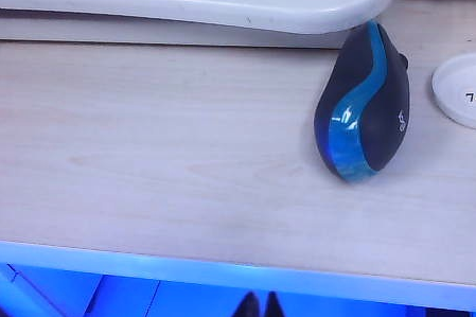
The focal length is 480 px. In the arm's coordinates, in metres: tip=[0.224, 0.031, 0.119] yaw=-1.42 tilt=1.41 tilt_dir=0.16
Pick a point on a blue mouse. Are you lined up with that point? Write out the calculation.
Blue mouse: pixel (366, 106)
Going straight down, the gripper lands: below the image
Error right in the image ≈ 0.029 m
Error up in the image ≈ 0.130 m
Image right, in the arm's axes = (cos(yaw), sin(yaw)) = (cos(-1.42), sin(-1.42)) = (0.150, -0.989)
Image up, in the arm's axes = (-sin(yaw), cos(yaw)) = (0.989, 0.150)
Move = error right * image right + error up * image up = 0.029 * (0.150, -0.989) + 0.130 * (0.989, 0.150) = (0.133, -0.009) m
New position = tip + move = (0.224, 0.031) + (0.133, -0.009) = (0.357, 0.022) m
Distance to move = sqrt(0.133^2 + (-0.009)^2) = 0.133 m
Lined up (within 0.02 m)? 0.133 >= 0.02, so no
